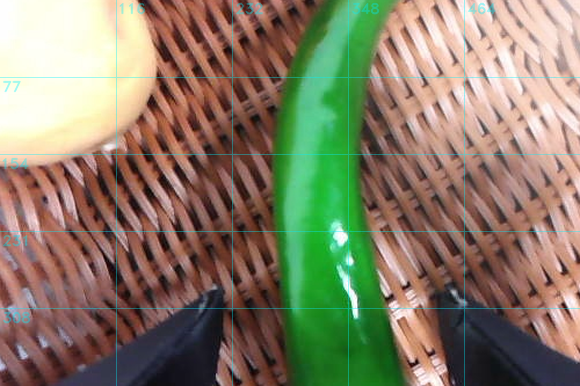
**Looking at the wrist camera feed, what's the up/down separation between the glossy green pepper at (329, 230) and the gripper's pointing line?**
Up by 2.0 centimetres.

